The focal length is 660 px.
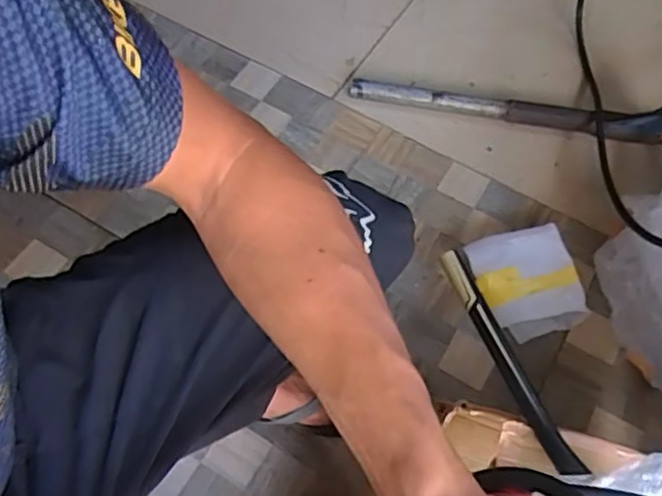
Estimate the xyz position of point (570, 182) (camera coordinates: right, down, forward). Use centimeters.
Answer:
(39.1, -10.7, 108.6)

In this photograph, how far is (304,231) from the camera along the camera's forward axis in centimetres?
36.7

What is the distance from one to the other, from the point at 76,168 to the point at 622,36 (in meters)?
1.177

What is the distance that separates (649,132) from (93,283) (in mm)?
905

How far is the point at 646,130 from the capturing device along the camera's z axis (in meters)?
1.045

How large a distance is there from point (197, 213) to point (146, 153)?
0.238 ft

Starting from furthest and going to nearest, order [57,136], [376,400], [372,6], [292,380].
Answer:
[372,6], [292,380], [376,400], [57,136]

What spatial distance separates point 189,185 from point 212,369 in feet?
0.461

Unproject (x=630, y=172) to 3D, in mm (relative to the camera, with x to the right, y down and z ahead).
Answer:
(502, -126, 1114)

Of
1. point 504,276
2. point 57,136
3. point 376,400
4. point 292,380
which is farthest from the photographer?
point 504,276

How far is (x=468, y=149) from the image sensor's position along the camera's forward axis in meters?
1.101

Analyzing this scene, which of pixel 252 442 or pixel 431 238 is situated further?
pixel 431 238

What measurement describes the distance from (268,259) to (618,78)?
3.504 ft

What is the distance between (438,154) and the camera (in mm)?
1067

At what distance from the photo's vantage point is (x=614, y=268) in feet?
3.042

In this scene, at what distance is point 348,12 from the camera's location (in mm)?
1178

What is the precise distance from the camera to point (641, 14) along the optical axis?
124.7 centimetres

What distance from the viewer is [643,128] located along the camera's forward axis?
1.045 meters

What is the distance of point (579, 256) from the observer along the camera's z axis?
1023 mm

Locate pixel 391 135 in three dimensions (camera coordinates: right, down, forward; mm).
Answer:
(98, -184, 1085)

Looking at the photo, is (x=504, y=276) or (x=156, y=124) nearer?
(x=156, y=124)

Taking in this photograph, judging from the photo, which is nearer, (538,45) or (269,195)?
(269,195)

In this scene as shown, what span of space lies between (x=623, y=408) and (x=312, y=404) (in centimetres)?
41.3
